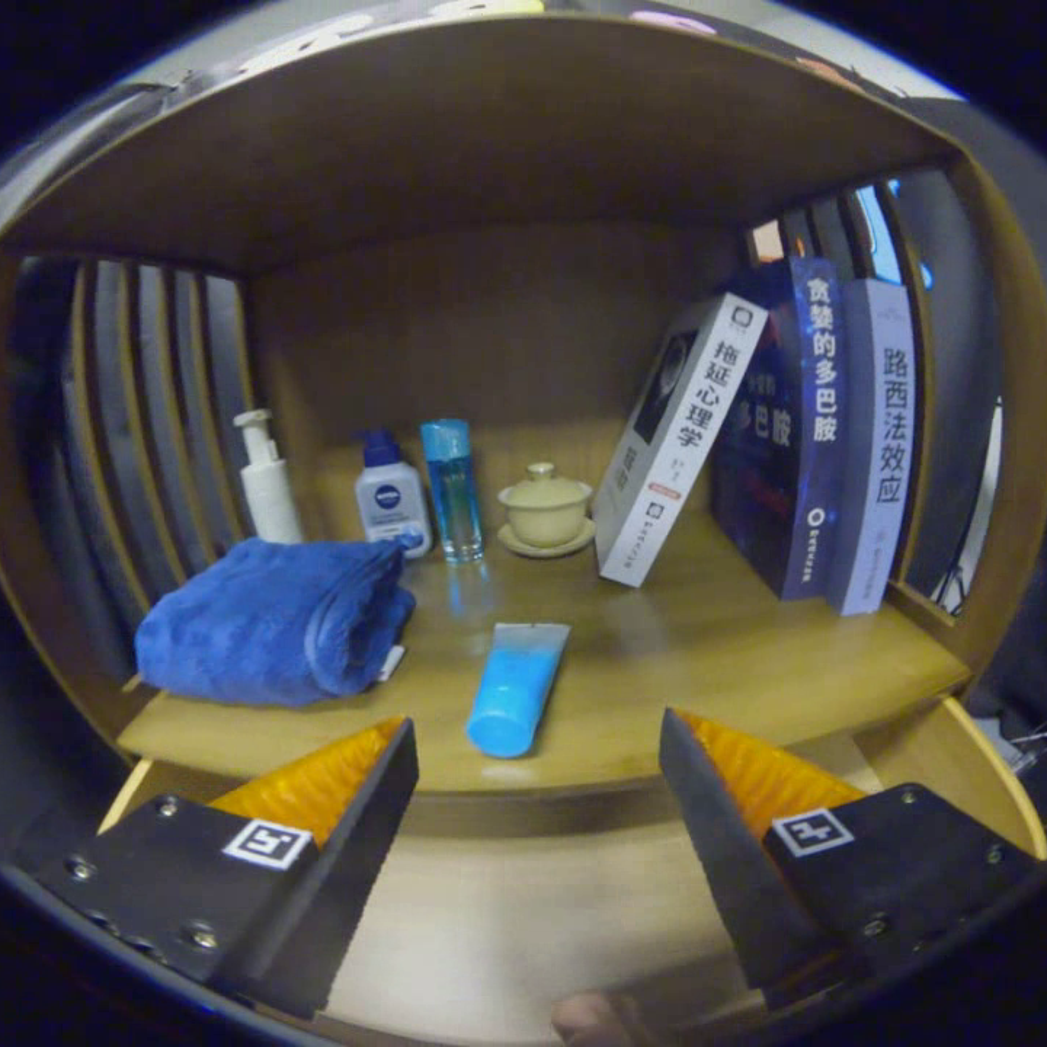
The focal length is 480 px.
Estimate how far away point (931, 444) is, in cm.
23.2
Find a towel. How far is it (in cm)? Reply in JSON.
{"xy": [274, 623], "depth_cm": 23.7}
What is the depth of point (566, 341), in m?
0.44
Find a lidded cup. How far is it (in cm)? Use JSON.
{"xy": [546, 508], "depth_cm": 40.6}
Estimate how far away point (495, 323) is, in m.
0.43
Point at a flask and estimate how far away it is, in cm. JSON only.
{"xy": [391, 498], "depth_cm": 43.9}
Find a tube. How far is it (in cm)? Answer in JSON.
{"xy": [515, 687], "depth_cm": 21.4}
